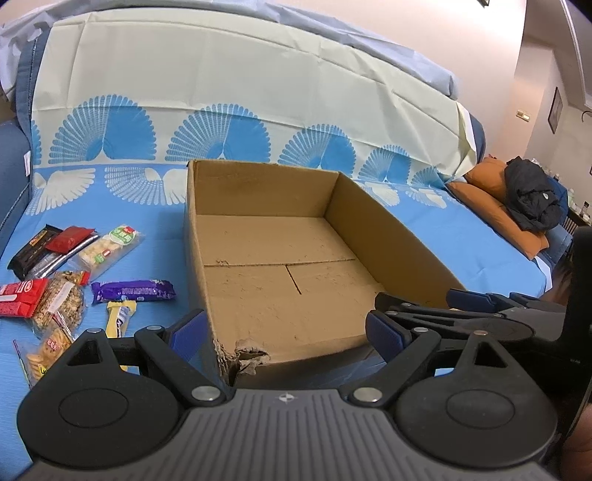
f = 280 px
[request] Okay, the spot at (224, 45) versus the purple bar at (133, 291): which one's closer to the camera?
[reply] the purple bar at (133, 291)
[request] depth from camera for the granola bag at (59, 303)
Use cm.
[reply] 23.3 cm
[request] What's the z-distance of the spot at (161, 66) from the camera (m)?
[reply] 0.477 m
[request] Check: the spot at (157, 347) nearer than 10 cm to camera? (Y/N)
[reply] Y
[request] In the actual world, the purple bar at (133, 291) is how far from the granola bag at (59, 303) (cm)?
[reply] 10.2 cm
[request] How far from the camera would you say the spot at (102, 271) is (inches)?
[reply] 12.8 in
